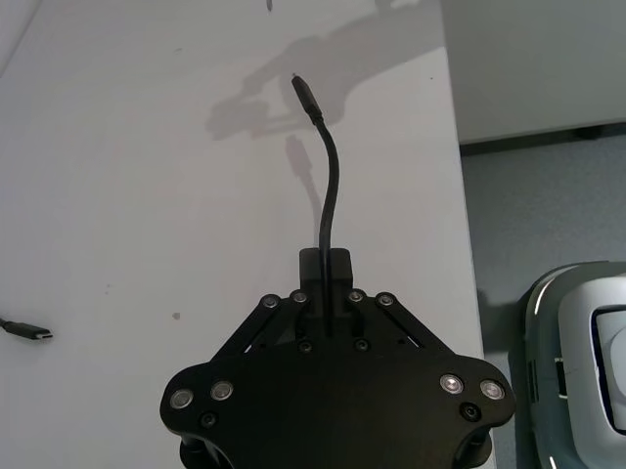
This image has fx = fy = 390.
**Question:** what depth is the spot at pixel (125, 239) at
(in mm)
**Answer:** 271 millimeters from the camera.

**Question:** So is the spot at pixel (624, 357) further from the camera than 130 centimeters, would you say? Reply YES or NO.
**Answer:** NO.

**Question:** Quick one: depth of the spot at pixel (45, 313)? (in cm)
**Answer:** It's 24.5 centimeters away.

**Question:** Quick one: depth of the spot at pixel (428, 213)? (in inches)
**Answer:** It's 9.7 inches away.

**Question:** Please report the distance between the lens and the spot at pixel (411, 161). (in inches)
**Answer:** Around 10.6 inches.

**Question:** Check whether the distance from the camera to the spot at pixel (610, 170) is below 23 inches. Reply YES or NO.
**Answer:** NO.

